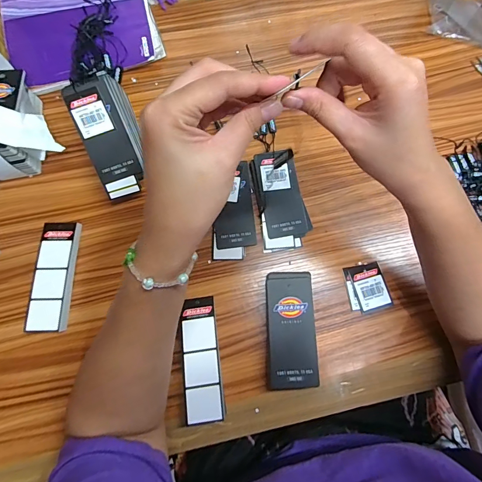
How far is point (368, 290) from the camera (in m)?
0.393
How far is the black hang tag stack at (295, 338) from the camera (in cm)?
37.3
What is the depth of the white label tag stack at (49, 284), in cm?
38.9
